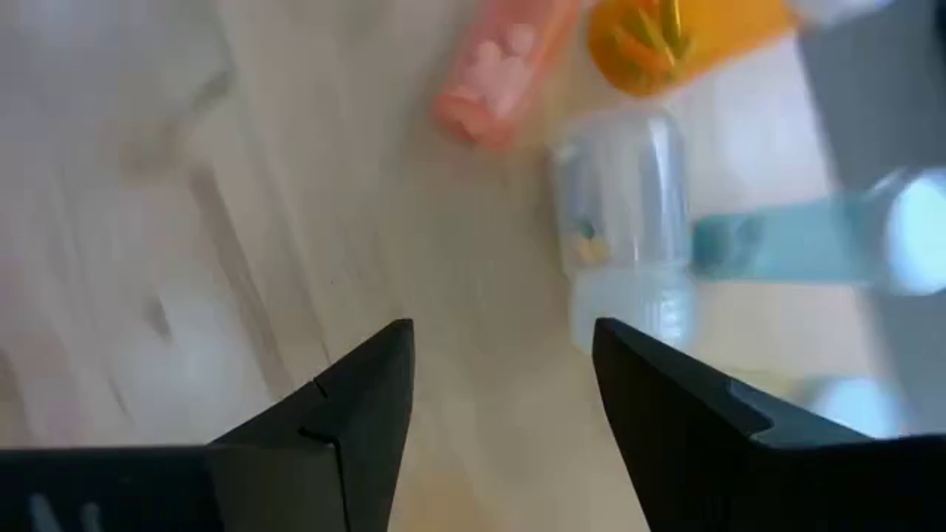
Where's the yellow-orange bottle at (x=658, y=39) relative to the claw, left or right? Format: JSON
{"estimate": "right"}

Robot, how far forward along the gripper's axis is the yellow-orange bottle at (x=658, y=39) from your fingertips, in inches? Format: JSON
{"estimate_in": 2.0}

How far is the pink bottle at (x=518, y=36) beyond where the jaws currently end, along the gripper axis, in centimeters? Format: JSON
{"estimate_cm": 4.7}

